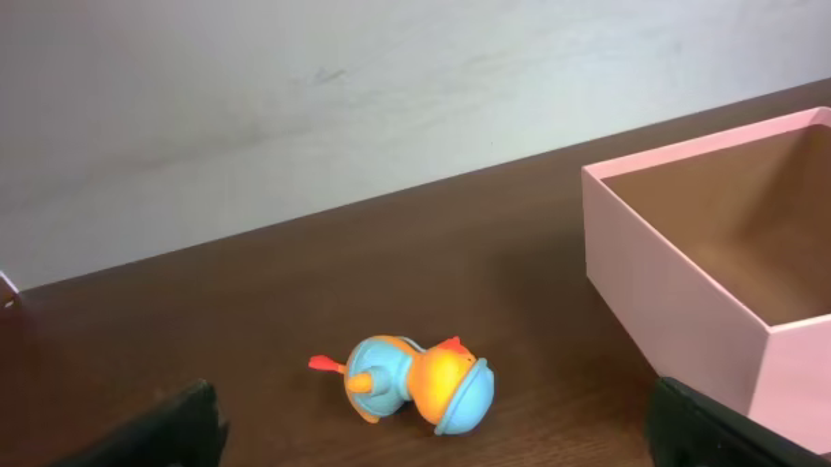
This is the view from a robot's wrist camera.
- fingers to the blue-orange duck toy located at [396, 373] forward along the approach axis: 0.143 m
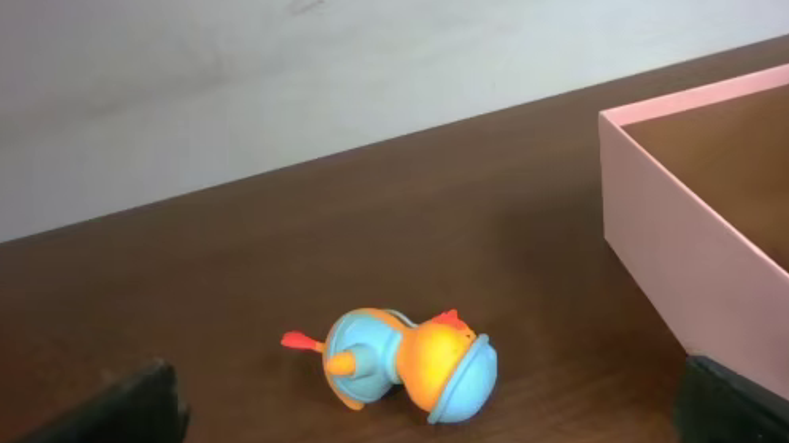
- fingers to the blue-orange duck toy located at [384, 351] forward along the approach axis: 0.143 m
